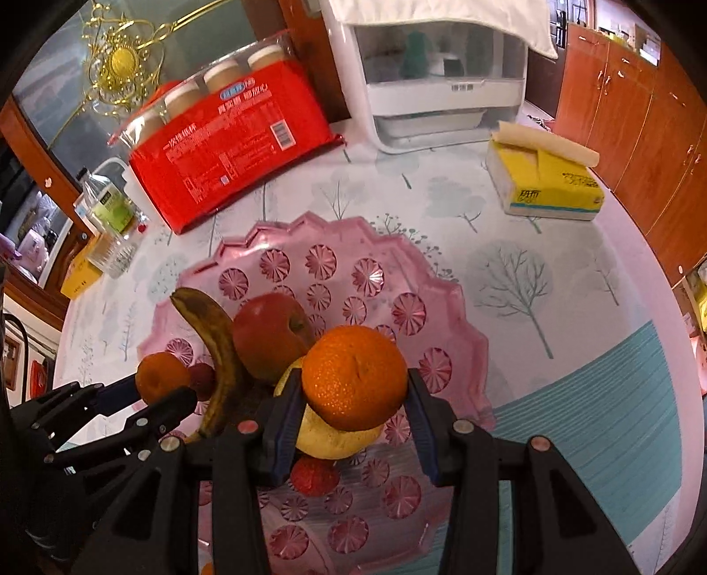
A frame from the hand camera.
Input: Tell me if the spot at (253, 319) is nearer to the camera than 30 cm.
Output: Yes.
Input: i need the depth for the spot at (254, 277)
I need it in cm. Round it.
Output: 23
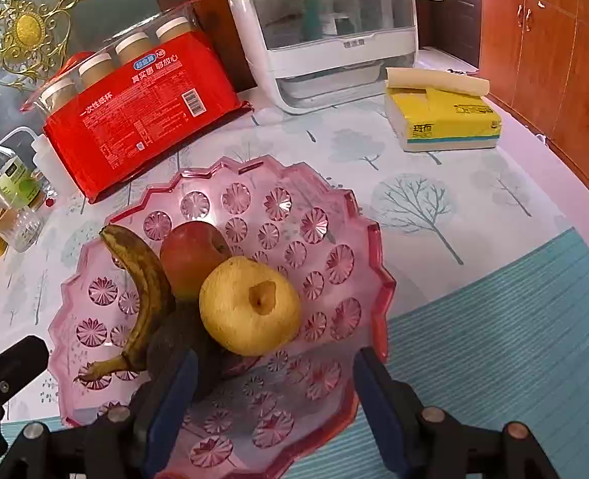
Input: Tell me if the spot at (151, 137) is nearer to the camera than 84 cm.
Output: Yes.
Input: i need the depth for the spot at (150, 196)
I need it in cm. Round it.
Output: 28
